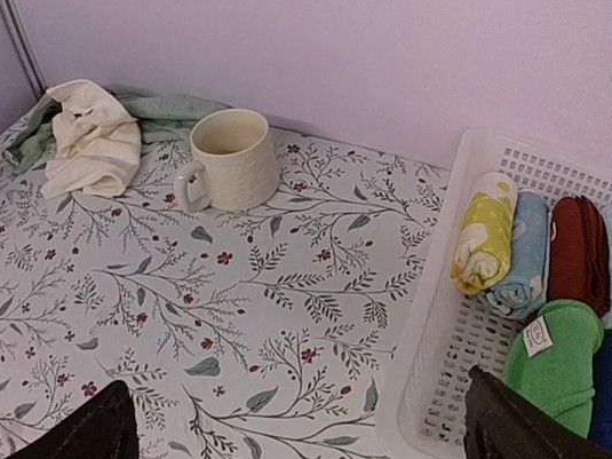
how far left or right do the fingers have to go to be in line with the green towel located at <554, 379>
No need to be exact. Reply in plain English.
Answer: Best guess: 195mm right.
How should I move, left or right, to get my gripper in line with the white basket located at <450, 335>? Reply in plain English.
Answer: The white basket located at <450, 335>? right.
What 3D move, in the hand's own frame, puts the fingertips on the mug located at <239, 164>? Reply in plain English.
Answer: The gripper should go 60mm left, 48mm down and 328mm forward.
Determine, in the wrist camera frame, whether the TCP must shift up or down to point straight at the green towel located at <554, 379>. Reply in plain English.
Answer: Nudge it down.
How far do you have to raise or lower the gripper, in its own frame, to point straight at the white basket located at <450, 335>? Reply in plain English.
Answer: The gripper should go 163mm down.
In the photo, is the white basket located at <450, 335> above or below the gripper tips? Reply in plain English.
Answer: In the photo, the white basket located at <450, 335> is above the gripper tips.
